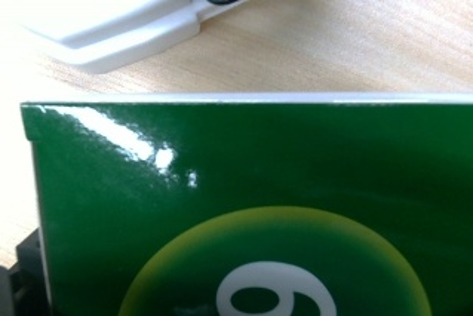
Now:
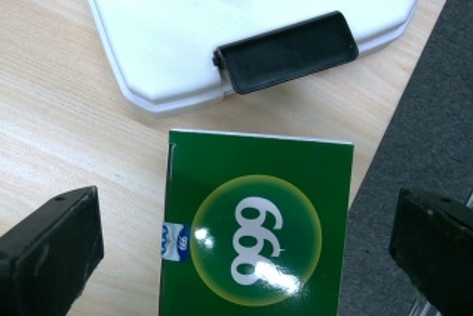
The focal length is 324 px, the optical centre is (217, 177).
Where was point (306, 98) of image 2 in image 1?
[347, 12]
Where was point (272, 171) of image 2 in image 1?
[304, 194]
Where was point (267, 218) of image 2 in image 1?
[298, 309]
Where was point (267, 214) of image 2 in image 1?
[297, 299]
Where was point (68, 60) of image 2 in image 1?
out of view
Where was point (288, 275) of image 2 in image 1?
out of view
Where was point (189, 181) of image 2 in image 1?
[91, 236]
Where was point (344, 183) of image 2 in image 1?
out of view
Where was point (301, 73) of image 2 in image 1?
out of view
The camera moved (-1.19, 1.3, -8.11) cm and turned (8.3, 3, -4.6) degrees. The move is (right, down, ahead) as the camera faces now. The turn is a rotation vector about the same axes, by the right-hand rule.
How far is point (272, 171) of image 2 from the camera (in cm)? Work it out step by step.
Match in image 1: (304, 194)
Lens distortion: small
Without the rotation = (304, 194) rotated by (-8.3, -3, 4.6) degrees = (284, 248)
Disparity in y = 248 − 171 = 77 px
Pixels from centre = 248 − 177 = 71 px
Depth = (focal length × move down − pixels from centre × move ahead) / disparity = (324 × 1.3 − 71 × (-8.11)) / 77 = (421.2 − (-575.81)) / 77 = 997.01 / 77 = 12.9 cm
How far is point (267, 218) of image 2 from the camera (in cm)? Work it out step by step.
Match in image 1: (298, 309)
Lens distortion: small
Without the rotation = (298, 309) rotated by (-8.3, -3, 4.6) degrees = (272, 372)
Disparity in y = 372 − 218 = 154 px
Pixels from centre = 372 − 177 = 195 px
Depth = (focal length × move down − pixels from centre × move ahead) / disparity = (324 × 1.3 − 195 × (-8.11)) / 154 = (421.2 − (-1581.45)) / 154 = 2002.65 / 154 = 13.0 cm
